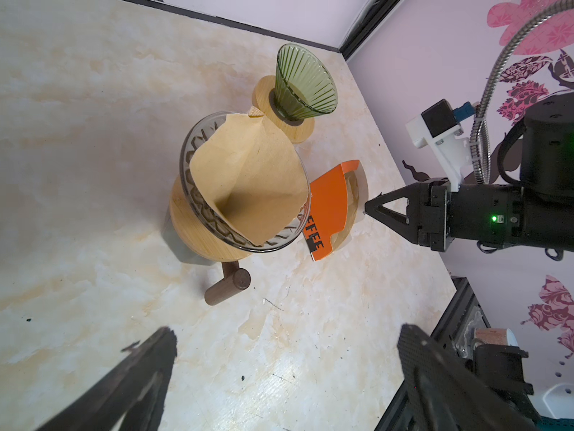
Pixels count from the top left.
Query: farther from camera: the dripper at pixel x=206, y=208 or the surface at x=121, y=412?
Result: the dripper at pixel x=206, y=208
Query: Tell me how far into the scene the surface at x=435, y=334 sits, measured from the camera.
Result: approx. 53.0 cm
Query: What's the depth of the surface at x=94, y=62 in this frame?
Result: approx. 30.1 cm
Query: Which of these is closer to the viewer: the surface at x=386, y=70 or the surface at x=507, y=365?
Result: the surface at x=507, y=365
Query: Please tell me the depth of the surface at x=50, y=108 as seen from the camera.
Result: approx. 26.1 cm
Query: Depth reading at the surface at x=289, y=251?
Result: approx. 38.4 cm
